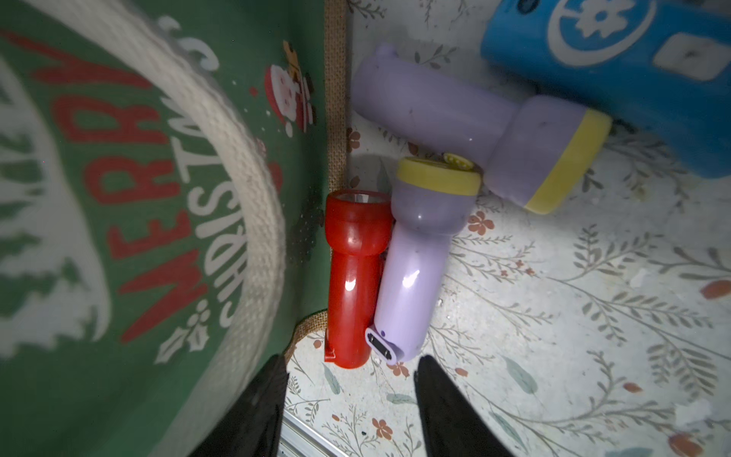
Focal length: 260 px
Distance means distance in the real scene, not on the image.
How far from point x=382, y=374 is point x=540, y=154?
It comes to 0.185m.
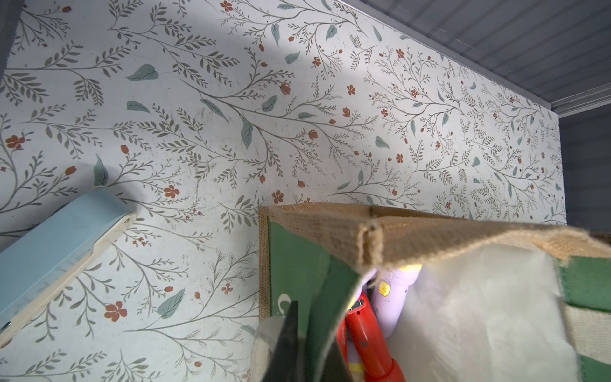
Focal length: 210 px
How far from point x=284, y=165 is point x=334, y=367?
It comes to 0.265m.
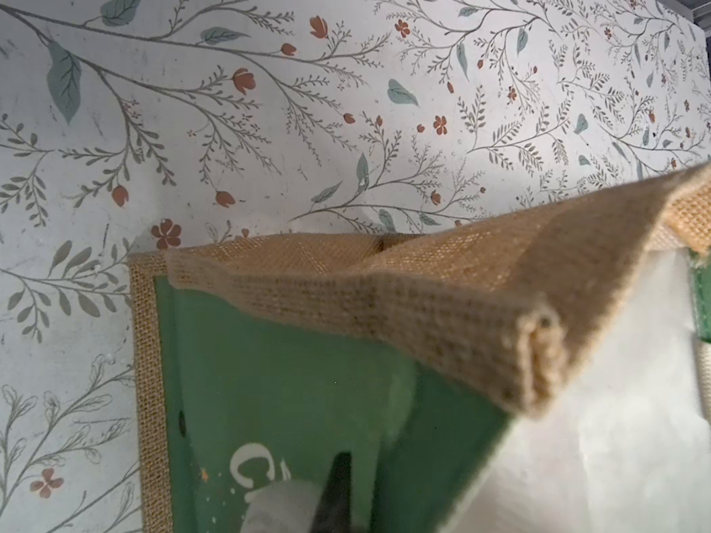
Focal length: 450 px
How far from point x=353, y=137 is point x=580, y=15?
It comes to 0.362m.
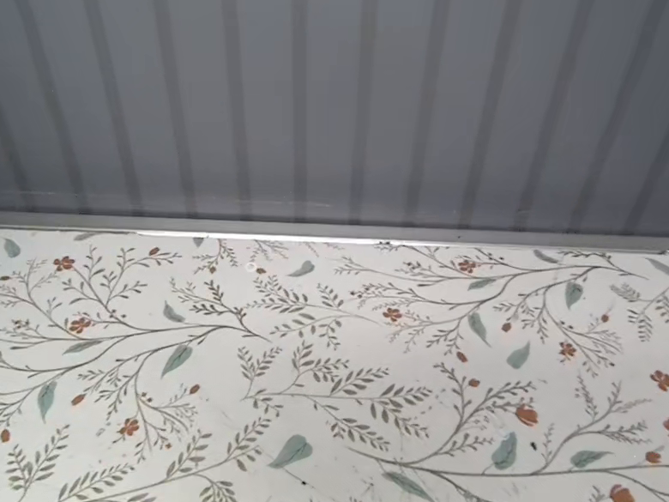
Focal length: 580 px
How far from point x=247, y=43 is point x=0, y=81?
It comes to 0.224m.
